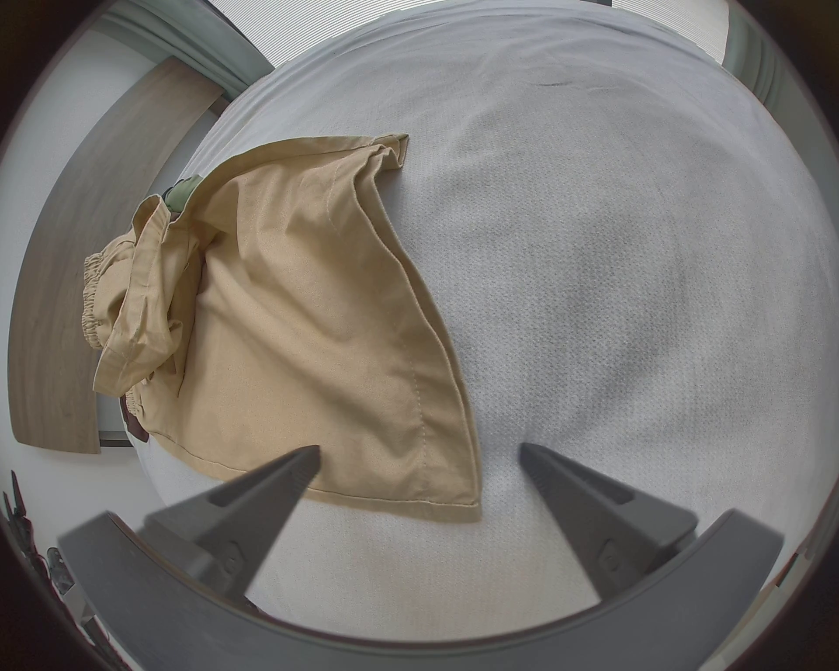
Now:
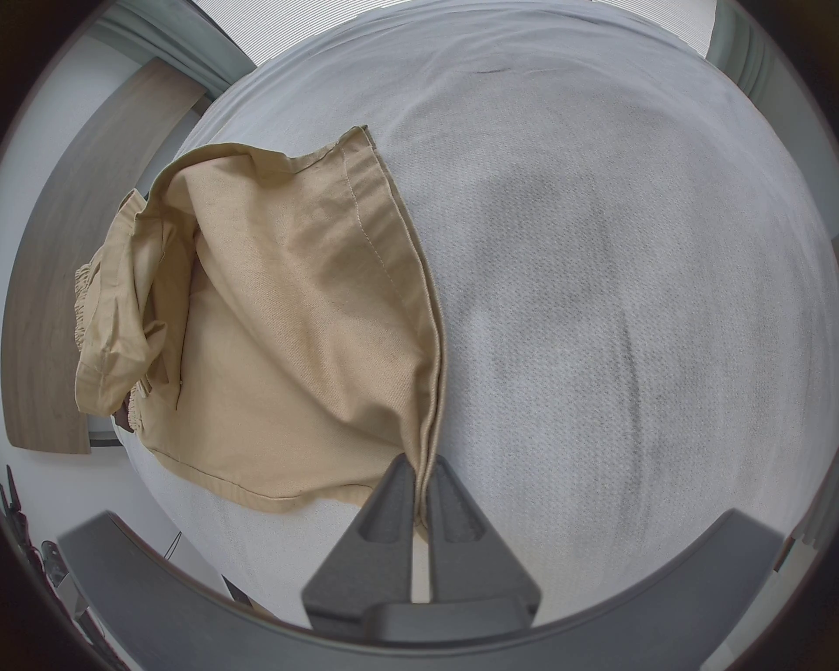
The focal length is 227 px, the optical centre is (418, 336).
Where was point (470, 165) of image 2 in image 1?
[556, 193]
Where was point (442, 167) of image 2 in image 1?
[525, 191]
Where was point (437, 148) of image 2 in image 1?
[514, 168]
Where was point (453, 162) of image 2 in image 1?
[536, 187]
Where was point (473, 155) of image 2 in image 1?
[557, 181]
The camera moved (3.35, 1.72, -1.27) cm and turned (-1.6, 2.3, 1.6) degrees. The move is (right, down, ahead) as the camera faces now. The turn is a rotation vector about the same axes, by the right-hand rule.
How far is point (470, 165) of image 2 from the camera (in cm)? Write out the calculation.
Match in image 1: (556, 193)
Lens distortion: too large to triangulate
Depth ≈ 10.2 cm
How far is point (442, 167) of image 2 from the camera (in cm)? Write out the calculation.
Match in image 1: (525, 191)
Lens distortion: too large to triangulate
Depth ≈ 10.6 cm
